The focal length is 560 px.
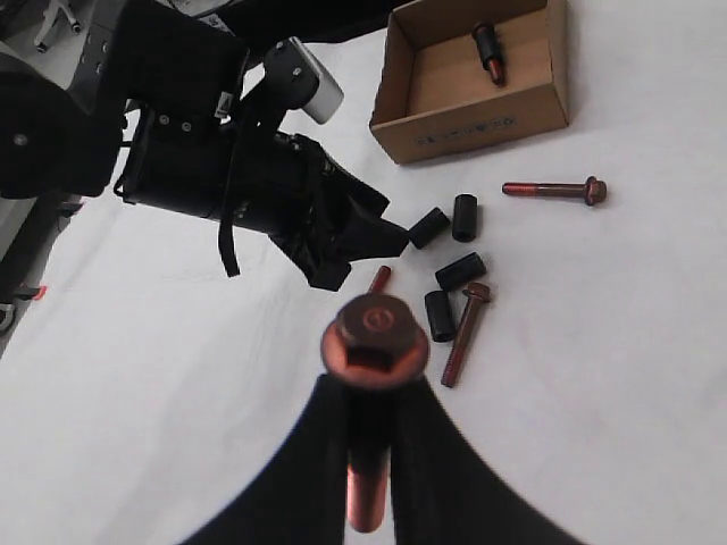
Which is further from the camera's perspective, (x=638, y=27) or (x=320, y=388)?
(x=638, y=27)

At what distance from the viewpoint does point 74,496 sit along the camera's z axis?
51.6cm

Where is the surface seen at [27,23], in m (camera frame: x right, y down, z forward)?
(-2.438, -1.614, 4.017)

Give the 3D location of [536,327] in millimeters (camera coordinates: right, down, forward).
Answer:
(112, 53, 374)

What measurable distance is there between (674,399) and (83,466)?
1.649 ft

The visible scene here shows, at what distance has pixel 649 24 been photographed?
1.470 feet

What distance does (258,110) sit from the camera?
0.342 metres

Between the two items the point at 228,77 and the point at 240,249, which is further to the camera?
the point at 240,249

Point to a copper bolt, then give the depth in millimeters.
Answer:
(375, 335), 95 millimeters

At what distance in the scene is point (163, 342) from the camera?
1.834 ft

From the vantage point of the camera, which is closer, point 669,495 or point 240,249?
point 669,495

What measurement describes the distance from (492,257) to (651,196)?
0.113m

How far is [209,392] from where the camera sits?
19.46 inches

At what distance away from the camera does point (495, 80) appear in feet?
1.596

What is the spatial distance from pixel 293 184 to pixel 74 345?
1.375 feet

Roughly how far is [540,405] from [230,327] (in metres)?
0.293

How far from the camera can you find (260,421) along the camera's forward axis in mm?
451

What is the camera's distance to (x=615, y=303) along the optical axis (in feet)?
1.170
